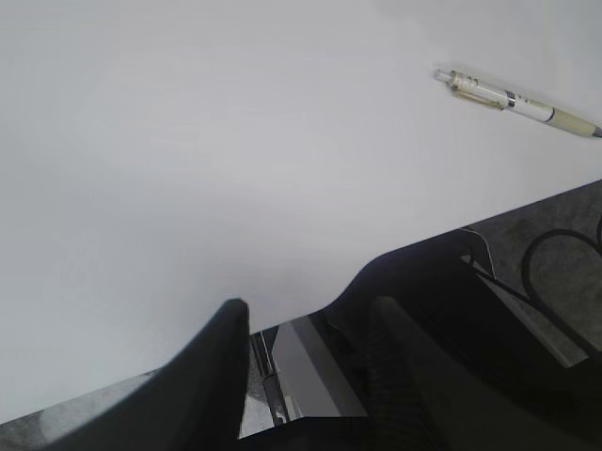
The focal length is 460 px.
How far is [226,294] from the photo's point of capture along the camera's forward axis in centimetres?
32.0

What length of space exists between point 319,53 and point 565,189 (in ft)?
0.710

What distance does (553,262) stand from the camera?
49.65 inches

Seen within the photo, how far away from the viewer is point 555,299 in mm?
1274

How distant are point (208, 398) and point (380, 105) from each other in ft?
0.930

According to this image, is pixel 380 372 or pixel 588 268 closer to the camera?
pixel 380 372

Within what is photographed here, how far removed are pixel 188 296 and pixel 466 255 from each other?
0.866m

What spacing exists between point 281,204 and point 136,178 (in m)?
0.097

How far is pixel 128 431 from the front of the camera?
0.065m

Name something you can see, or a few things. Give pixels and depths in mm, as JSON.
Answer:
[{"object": "lone pen", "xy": [517, 102], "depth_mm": 345}]

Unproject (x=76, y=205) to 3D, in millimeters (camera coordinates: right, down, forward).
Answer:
(-145, -3, 300)

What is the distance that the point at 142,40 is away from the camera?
0.985 ft

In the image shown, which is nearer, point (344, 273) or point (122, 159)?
point (122, 159)

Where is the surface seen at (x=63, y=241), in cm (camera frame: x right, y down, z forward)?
(-15.3, 2.0, 30.0)

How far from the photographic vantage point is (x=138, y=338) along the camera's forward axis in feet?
1.024

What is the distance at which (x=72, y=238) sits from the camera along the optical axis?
0.988 feet

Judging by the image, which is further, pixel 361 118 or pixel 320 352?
pixel 320 352

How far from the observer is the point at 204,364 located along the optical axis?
3.39 inches
